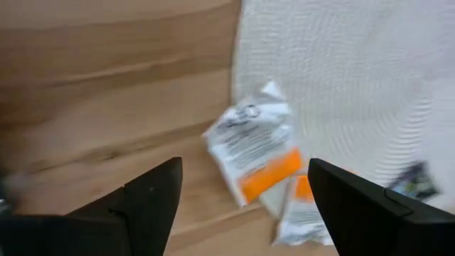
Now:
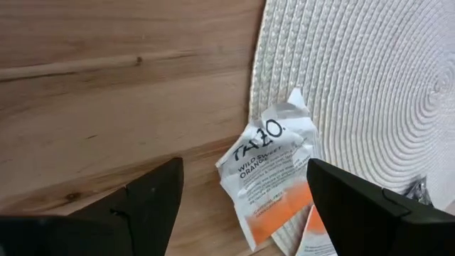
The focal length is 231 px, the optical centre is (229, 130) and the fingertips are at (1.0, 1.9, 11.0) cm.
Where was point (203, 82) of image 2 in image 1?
[197, 78]
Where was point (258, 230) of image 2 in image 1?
[247, 190]
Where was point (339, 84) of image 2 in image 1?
[315, 77]
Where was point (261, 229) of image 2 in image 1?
[249, 190]
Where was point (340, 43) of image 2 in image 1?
[312, 43]
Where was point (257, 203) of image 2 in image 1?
[244, 169]
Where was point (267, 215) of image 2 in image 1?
[253, 180]
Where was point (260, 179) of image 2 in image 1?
[245, 150]
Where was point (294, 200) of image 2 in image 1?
[277, 170]
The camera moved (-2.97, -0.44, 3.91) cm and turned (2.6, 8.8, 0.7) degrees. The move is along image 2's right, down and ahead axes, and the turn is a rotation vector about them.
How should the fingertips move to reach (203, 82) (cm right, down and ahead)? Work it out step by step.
Match in image 1: (197, 78)
Lens distortion: small
Corrected for the turn = (197, 78) rotated by (-2.6, -8.8, -0.7) degrees = (160, 88)
Disparity in x = 160 - 203 = -43 px
Pixels from centre = 160 - 229 = -69 px
Depth = (focal length * move right - pixels from centre * move ahead) / disparity = (231 * (-2.97) - (-69) * 3.91) / (-43) = (-686.07 - (-269.79)) / (-43) = -416.28 / (-43) = 9.7 cm
Right of the camera = (x - centre x) * depth / focal length = (203 - 229) * 9.7 / 231 = -1.1 cm
Down from the camera = (y - centre y) * depth / focal length = (82 - 130) * 9.7 / 231 = -2.0 cm
Offset = (right, down, depth) - fingertips = (-1.1, -2.0, 9.7) - (1.0, 1.9, 11.0) = (-2.1, -3.9, -1.3) cm
Would the fingertips close on that exact spot? no
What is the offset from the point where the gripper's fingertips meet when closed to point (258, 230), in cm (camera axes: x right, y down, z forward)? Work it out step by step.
Match in image 1: (247, 190)
Lens distortion: small
Corrected for the turn = (247, 190) rotated by (-2.6, -8.8, -0.7) degrees = (212, 201)
Disparity in x = 212 - 258 = -46 px
Pixels from centre = 212 - 229 = -17 px
Depth = (focal length * move right - pixels from centre * move ahead) / disparity = (231 * (-2.97) - (-17) * 3.91) / (-46) = (-686.07 - (-66.47)) / (-46) = -619.6 / (-46) = 13.5 cm
Right of the camera = (x - centre x) * depth / focal length = (258 - 229) * 13.5 / 231 = 1.7 cm
Down from the camera = (y - centre y) * depth / focal length = (230 - 130) * 13.5 / 231 = 5.8 cm
Offset = (right, down, depth) - fingertips = (1.7, 5.8, 13.5) - (1.0, 1.9, 11.0) = (0.7, 3.9, 2.5) cm
Would the fingertips close on that exact spot? no
